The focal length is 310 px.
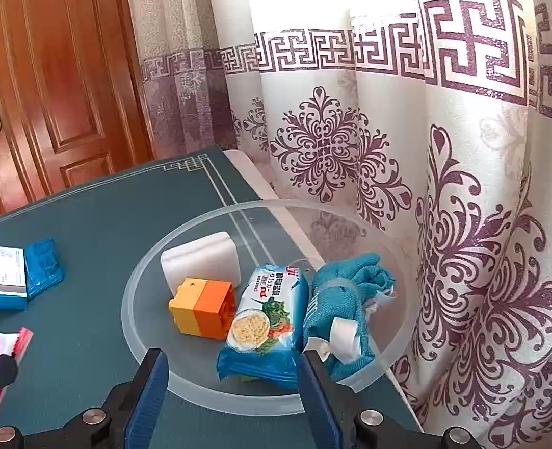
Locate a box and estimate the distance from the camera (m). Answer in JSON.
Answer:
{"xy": [1, 278], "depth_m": 0.238}

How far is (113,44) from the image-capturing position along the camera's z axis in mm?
809

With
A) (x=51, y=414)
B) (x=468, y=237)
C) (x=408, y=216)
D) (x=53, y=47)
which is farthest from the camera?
(x=53, y=47)

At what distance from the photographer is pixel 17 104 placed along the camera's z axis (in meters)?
0.745

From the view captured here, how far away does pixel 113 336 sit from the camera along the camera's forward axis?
0.729 feet

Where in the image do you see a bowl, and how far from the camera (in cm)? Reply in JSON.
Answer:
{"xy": [187, 362], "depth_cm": 20.3}

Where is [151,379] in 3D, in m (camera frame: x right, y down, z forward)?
(-0.039, 0.049, 0.085)

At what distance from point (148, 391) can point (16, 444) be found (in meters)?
0.045

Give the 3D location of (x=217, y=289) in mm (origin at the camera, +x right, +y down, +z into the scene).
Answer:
(-42, 47, 221)

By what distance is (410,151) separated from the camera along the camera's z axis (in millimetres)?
218

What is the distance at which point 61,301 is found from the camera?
260 millimetres

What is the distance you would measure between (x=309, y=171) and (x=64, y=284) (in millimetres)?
313

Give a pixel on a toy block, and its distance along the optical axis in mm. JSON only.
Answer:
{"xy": [202, 306], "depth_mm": 208}

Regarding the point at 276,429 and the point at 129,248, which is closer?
the point at 276,429

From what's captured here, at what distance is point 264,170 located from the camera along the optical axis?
0.552 metres

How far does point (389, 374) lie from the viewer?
18.7cm

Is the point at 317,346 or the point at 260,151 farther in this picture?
the point at 260,151

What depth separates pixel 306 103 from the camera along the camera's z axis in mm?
335

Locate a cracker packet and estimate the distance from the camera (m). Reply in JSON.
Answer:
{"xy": [266, 321], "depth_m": 0.186}

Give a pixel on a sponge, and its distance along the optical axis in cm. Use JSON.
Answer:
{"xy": [200, 255], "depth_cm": 23.6}

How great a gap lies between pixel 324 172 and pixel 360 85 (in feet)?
0.524

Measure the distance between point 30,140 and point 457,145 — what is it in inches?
46.55
